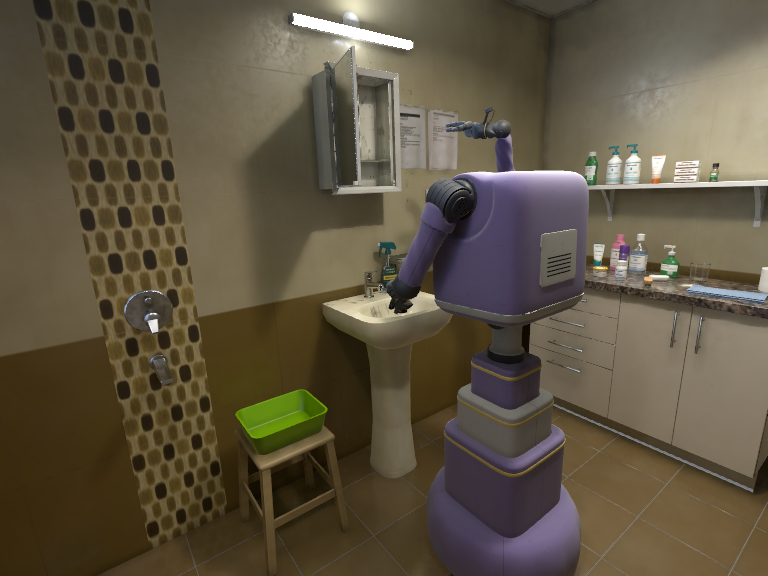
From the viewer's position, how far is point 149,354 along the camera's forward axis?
1.458m

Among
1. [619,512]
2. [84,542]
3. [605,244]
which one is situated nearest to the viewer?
[84,542]

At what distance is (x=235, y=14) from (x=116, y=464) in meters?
1.683

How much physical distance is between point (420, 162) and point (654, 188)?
50.93 inches

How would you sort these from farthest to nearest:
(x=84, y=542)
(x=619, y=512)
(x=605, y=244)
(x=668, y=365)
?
(x=605, y=244)
(x=668, y=365)
(x=619, y=512)
(x=84, y=542)

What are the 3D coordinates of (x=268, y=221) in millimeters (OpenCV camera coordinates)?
(-472, -272, 1635)

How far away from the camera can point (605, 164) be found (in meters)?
2.353

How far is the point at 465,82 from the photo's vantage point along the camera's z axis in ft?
7.023

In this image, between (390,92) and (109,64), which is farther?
(390,92)

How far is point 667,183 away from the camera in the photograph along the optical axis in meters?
1.969

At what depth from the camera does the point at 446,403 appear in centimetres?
250.8

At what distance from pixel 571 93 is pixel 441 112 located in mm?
964

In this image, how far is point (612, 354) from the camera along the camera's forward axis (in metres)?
2.089

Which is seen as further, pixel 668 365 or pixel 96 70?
pixel 668 365

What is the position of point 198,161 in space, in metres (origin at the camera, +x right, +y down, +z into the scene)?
(-0.670, -0.457, 1.444)

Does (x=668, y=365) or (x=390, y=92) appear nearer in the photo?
(x=390, y=92)

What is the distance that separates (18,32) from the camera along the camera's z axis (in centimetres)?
112.0

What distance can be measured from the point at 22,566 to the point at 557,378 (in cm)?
250.2

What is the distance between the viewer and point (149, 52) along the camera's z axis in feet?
4.279

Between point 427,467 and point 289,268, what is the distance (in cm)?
119.0

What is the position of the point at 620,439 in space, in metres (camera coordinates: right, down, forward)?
(1.274, 0.816, 2.152)

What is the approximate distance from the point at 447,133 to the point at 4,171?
179.0 centimetres

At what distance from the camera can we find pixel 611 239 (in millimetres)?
2398
